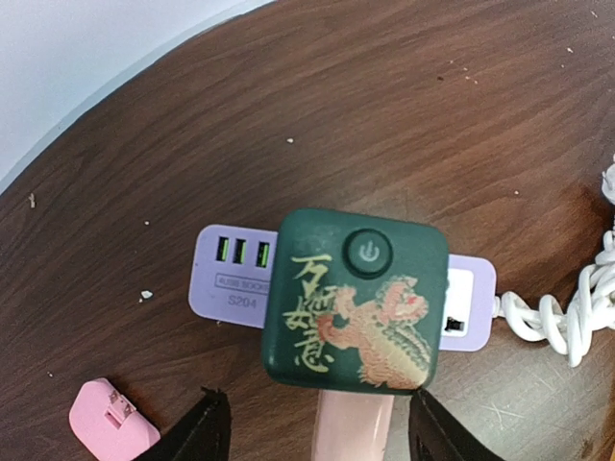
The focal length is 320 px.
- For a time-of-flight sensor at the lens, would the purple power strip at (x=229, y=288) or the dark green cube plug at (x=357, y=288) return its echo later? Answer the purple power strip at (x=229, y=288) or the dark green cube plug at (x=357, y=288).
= the purple power strip
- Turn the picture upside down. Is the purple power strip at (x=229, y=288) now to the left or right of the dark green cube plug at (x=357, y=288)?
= right
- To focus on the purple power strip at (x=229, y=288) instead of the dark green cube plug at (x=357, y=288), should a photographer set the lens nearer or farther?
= farther
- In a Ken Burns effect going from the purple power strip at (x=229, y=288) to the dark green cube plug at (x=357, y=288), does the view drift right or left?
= right
